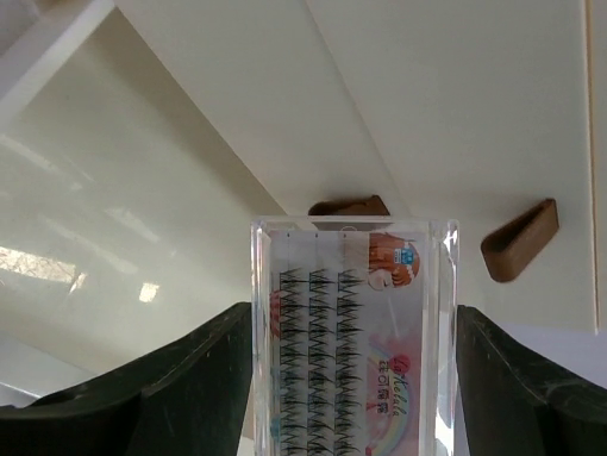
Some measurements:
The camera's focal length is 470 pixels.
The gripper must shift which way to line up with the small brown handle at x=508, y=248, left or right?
Right.
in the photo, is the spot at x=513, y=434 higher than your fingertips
No.
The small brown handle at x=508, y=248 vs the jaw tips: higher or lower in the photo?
Higher.
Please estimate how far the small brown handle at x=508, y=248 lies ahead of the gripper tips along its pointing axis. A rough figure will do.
4 cm.
